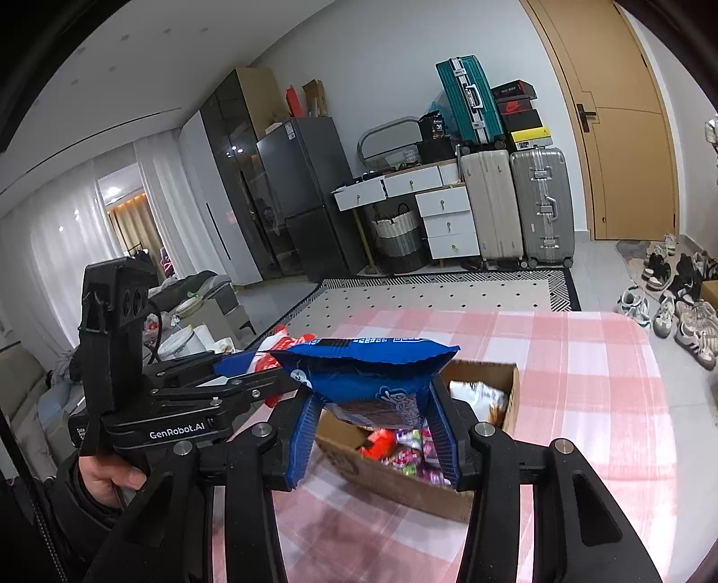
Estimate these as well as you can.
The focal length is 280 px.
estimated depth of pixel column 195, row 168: 2.7 m
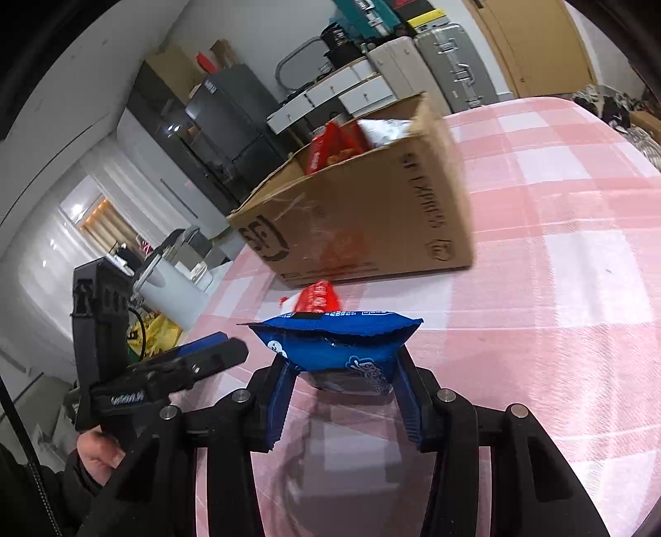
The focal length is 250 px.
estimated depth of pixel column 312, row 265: 0.2 m
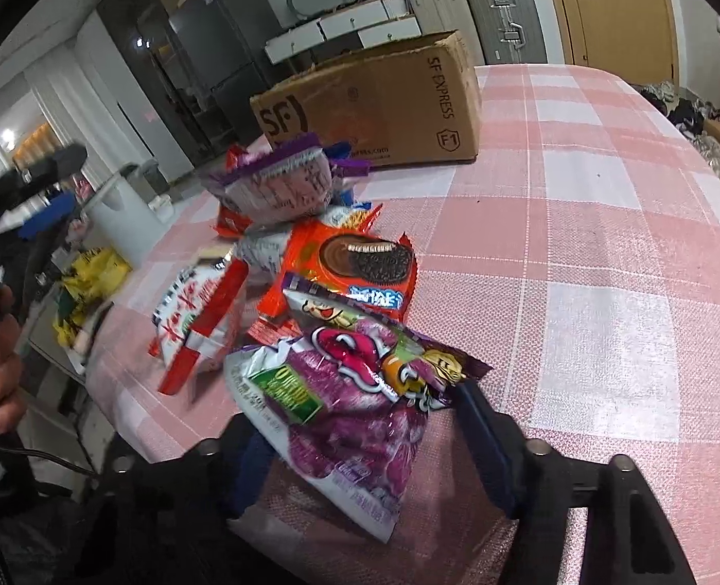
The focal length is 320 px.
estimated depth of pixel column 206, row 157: 2.8 m
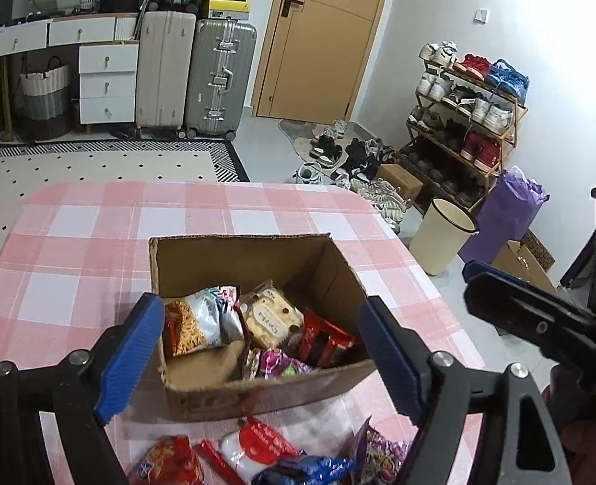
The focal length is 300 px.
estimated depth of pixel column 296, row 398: 0.3 m
